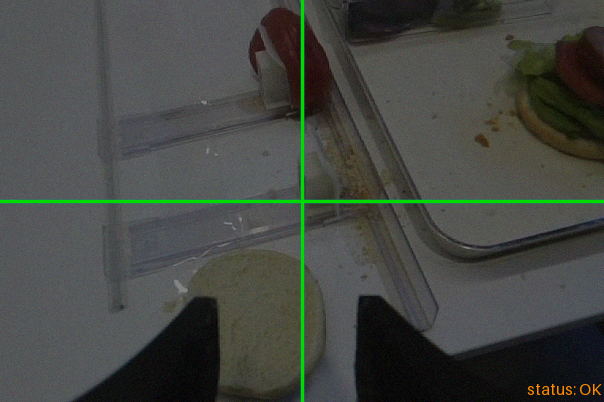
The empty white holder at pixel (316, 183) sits 0.183 m from the gripper's fingertips.
